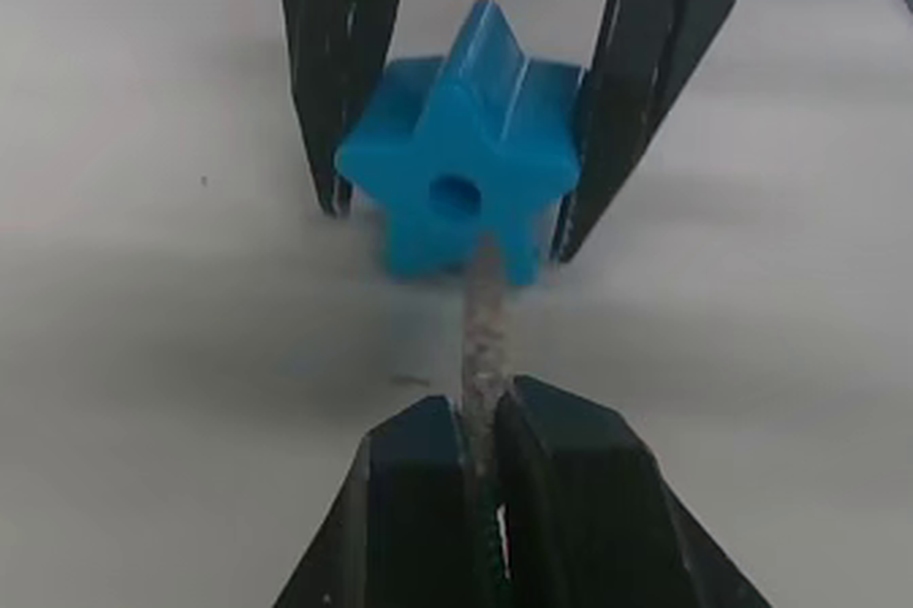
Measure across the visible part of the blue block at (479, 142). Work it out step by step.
Real size ≈ 3.7 cm
Edge pixels: (400, 275), (530, 58)
Size in the image = √((530 - 400)² + (275 - 58)²) = 253 px
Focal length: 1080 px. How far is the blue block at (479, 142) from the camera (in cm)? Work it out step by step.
Depth = focal length · real size / size in the image = 1080 · 3.7 / 253 = 15.8 cm
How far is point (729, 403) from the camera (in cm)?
14.3
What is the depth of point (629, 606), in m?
0.068
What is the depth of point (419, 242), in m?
0.154
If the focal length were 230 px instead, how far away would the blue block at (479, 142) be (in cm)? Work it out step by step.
Depth = focal length · real size / size in the image = 230 · 3.7 / 253 = 3.4 cm
